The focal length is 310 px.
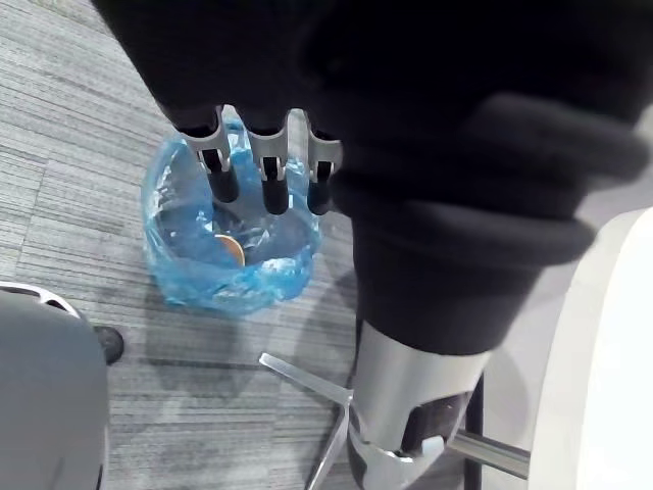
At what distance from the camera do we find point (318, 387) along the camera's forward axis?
61.5 cm

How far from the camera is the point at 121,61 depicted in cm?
53.0

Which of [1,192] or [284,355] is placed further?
[284,355]

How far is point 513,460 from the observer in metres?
0.367

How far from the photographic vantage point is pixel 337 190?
0.067m

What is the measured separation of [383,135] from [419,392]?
0.059 meters

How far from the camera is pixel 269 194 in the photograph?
0.168 meters

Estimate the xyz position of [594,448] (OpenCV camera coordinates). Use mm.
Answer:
(109, 81, 127)

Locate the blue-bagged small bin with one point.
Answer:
[223,256]

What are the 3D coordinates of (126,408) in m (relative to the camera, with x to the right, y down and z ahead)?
(-0.327, 0.242, 0.485)

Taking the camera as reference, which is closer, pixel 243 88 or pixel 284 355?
pixel 243 88

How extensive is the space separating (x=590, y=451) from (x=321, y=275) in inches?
23.23

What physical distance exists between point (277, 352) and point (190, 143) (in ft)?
1.821

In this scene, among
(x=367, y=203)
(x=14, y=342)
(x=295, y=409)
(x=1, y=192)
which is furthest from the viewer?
(x=295, y=409)

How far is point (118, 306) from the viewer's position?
1.622 feet

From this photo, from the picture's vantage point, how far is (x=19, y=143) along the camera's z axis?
45.1cm

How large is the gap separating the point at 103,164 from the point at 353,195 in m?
0.596

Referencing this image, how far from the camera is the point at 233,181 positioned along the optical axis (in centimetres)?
16.4
